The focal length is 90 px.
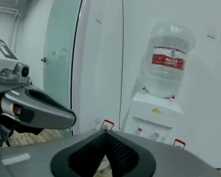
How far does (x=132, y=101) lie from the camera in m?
0.48

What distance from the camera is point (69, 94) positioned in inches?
26.86

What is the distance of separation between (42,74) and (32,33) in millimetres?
671

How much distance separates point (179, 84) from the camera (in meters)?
0.42

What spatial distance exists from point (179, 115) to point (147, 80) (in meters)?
0.26

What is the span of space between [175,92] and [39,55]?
1723 mm

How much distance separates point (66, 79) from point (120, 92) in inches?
19.52

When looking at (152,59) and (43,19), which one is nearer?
(152,59)

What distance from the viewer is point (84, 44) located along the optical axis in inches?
25.09

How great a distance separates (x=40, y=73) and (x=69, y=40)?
1.01 meters

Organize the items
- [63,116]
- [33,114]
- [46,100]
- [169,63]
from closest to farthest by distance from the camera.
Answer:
[33,114]
[63,116]
[46,100]
[169,63]

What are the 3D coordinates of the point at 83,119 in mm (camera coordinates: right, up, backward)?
(-277, -321, -830)

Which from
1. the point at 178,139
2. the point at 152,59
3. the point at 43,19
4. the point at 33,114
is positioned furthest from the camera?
the point at 43,19

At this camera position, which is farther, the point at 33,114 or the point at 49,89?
the point at 49,89

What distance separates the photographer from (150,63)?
0.46 metres

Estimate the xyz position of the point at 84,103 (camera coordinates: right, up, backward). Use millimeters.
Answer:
(-249, -140, -797)

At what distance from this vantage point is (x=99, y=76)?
83.6 cm

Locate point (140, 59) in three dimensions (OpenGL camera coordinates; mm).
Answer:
(246, 230, -656)

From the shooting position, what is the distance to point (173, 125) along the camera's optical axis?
0.40m

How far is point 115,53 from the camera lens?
0.73 meters

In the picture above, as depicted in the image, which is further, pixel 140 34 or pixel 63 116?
pixel 140 34

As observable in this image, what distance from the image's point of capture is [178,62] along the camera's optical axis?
1.223 feet

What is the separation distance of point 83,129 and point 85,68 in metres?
0.65
